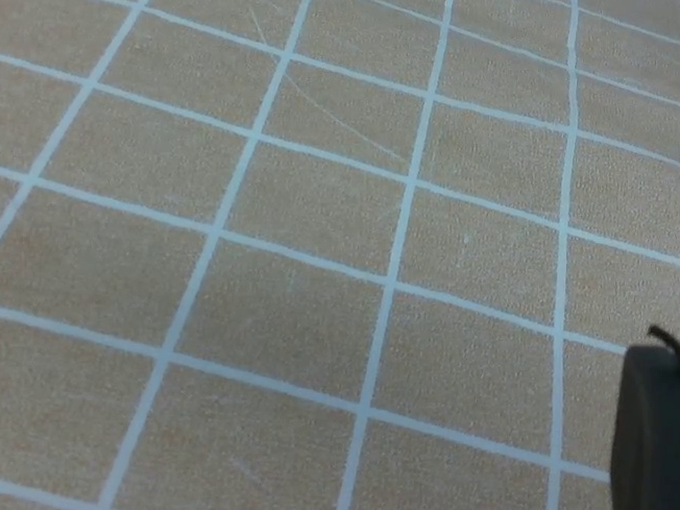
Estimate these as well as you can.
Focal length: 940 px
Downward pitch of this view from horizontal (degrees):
50
